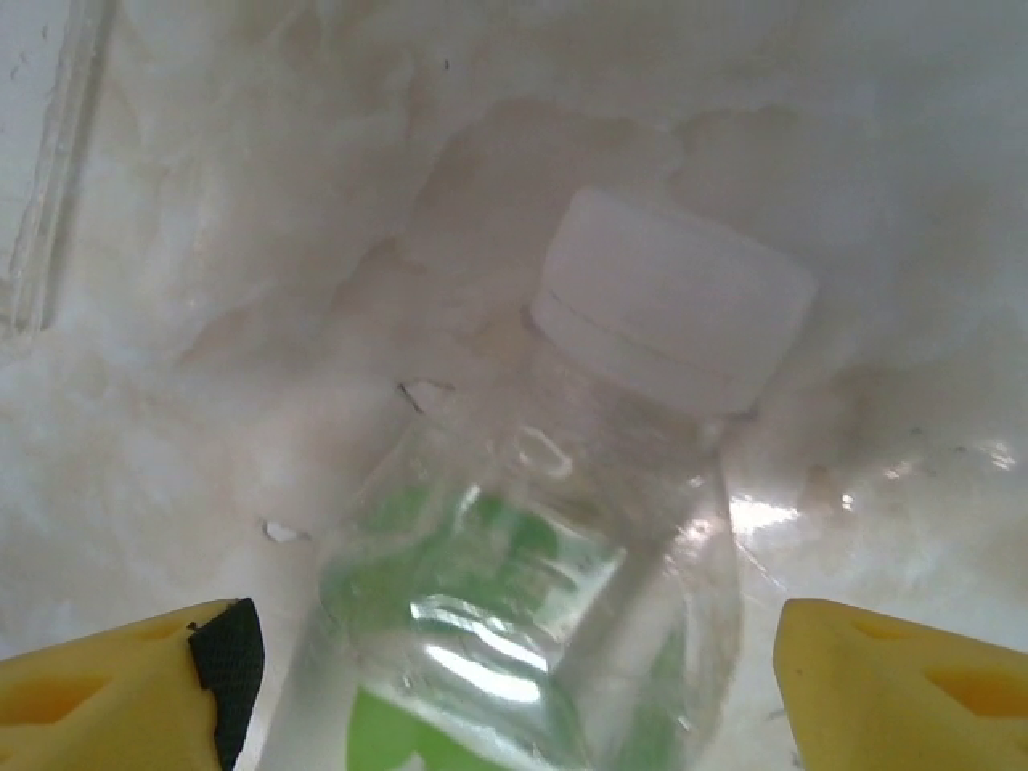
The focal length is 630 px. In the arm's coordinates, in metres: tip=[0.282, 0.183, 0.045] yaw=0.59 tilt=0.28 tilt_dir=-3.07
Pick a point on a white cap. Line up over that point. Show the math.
White cap: pixel (665, 301)
Where the gripper would land: (558, 521)
Gap right in the picture ~ 0.018 m
Gap up in the picture ~ 0.043 m
Picture right, in the arm's axes = (cos(yaw), sin(yaw)) = (cos(0.59), sin(0.59)) = (0.831, 0.556)
Picture up, in the arm's axes = (-sin(yaw), cos(yaw)) = (-0.556, 0.831)
Move = gap right * picture right + gap up * picture up = 0.018 * (0.831, 0.556) + 0.043 * (-0.556, 0.831) = (-0.009, 0.046) m
New position = tip + move = (0.282, 0.183) + (-0.009, 0.046) = (0.273, 0.229) m
Distance to move = sqrt((-0.009)**2 + 0.046**2) = 0.047 m
Lined up before the move (within 0.02 m)? 0.047 >= 0.02, so no
